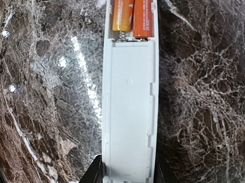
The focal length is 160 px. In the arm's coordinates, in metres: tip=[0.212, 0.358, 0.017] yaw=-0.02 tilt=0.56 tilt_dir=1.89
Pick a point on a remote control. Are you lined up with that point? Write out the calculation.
Remote control: at (129, 108)
Spot straight below the gripper: (129, 162)
Gap right in the picture ≈ 0.004 m
Gap up in the picture ≈ 0.037 m
Picture right, in the arm's axes = (cos(yaw), sin(yaw)) = (cos(-0.02), sin(-0.02)) = (1.000, -0.020)
Picture up, in the arm's axes = (-sin(yaw), cos(yaw)) = (0.020, 1.000)
Move = gap right × picture right + gap up × picture up = 0.004 × (1.000, -0.020) + 0.037 × (0.020, 1.000) = (0.005, 0.037) m
New position = tip + move = (0.212, 0.358) + (0.005, 0.037) = (0.217, 0.395) m
Distance to move = √(0.005² + 0.037²) = 0.037 m
Lined up (within 0.02 m)? 0.037 ≥ 0.02, so no
